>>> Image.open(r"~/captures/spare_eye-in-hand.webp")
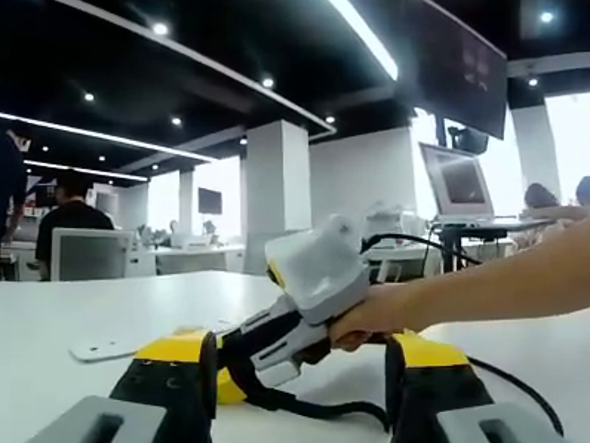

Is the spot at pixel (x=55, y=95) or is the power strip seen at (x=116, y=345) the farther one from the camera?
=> spot at pixel (x=55, y=95)
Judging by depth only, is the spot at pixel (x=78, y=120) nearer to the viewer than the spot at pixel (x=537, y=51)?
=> no
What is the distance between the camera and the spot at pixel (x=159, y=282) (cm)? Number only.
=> 87
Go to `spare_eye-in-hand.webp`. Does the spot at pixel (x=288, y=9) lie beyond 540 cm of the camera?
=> no
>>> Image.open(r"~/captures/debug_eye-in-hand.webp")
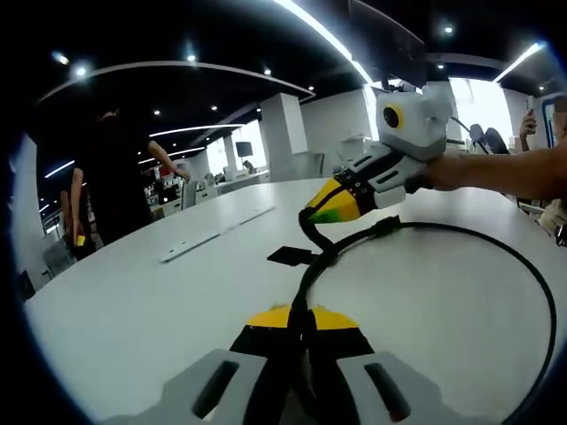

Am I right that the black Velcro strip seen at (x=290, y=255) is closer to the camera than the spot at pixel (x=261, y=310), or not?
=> no
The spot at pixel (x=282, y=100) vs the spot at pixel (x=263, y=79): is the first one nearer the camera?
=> no
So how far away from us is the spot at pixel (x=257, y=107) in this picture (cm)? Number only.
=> 439
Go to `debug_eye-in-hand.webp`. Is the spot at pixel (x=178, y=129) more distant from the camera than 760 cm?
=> no
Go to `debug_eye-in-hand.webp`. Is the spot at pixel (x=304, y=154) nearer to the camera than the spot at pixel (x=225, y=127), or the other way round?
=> spot at pixel (x=304, y=154)
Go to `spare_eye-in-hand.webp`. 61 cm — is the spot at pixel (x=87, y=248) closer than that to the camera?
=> no
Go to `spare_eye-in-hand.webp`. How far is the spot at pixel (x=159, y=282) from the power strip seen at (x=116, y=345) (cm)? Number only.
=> 57
